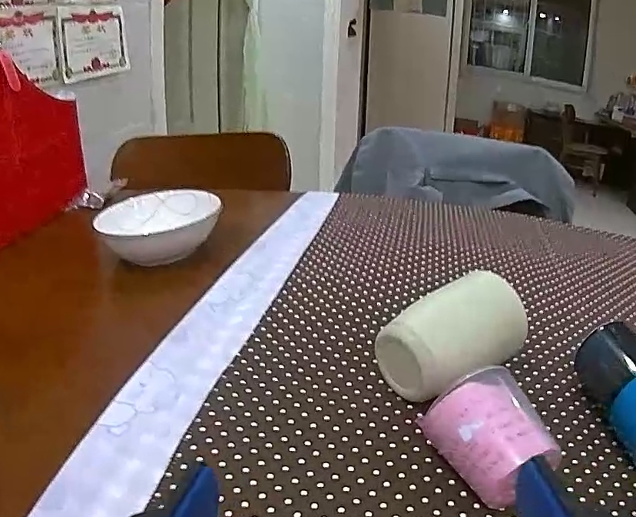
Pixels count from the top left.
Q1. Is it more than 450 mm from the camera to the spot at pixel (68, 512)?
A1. no

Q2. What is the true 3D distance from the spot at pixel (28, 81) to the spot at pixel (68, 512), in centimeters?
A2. roughly 70.1 cm

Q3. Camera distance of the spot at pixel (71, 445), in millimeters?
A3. roughly 287 mm

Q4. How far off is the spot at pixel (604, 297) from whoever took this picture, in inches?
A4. roughly 19.4 in

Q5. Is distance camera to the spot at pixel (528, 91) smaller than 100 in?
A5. no

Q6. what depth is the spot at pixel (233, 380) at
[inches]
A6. roughly 14.1 in

